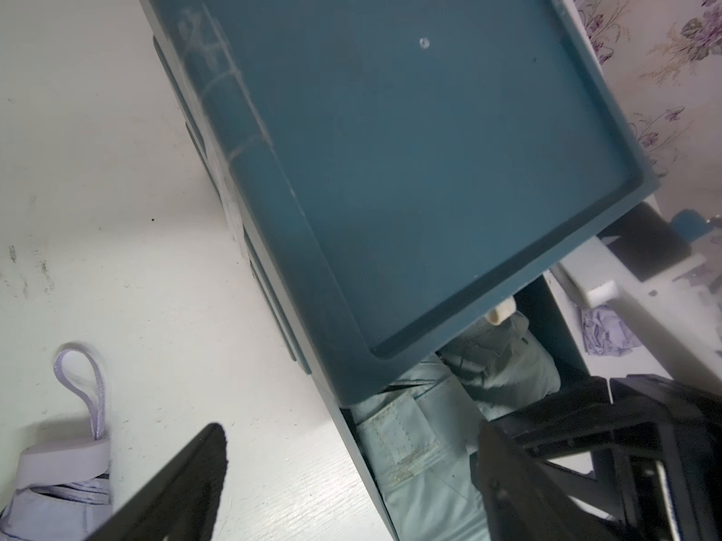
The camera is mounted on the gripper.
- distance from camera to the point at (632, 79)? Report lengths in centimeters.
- About 57.5 cm from the camera.
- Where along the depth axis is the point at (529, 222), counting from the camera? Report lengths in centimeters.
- 13.2 cm or so.
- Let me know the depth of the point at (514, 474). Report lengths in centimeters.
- About 7.4 cm.
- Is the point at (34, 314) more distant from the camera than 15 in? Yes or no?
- no
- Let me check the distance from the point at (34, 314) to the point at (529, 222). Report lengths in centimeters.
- About 37.4 cm apart.
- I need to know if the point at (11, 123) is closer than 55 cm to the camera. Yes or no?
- yes
